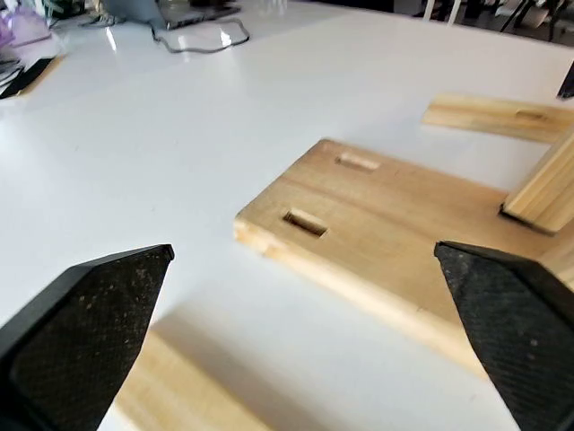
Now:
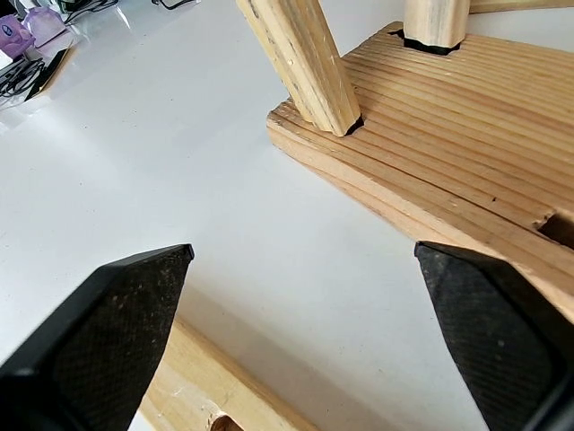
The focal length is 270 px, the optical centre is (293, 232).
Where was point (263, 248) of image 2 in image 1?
[265, 295]
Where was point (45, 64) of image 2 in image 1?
[25, 67]
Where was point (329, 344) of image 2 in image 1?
[324, 386]
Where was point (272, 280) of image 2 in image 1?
[273, 326]
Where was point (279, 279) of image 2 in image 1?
[280, 325]
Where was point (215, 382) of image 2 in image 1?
[235, 416]
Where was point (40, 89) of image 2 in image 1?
[19, 92]
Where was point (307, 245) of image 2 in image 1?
[304, 297]
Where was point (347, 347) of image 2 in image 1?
[339, 389]
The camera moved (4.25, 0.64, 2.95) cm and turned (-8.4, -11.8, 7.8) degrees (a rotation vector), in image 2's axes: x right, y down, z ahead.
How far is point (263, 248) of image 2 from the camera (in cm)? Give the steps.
Same point in image 1: (265, 295)
Lens distortion: small
With the camera's turn undone = (265, 295) rotated by (8.4, 11.8, -7.8) degrees = (327, 254)
Parallax in x = 327 - 263 = 64 px
Pixels from centre = 327 - 293 = 34 px
Depth = (focal length * move right - pixels from centre * move ahead) / parallax = (270 * 4.25 - 34 * 2.95) / 64 = (1147.5 - 100.3) / 64 = 1047.2 / 64 = 16.4 cm
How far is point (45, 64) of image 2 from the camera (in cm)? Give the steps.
Same point in image 1: (25, 67)
Lens distortion: too large to triangulate
Estimated depth ~ 56.0 cm
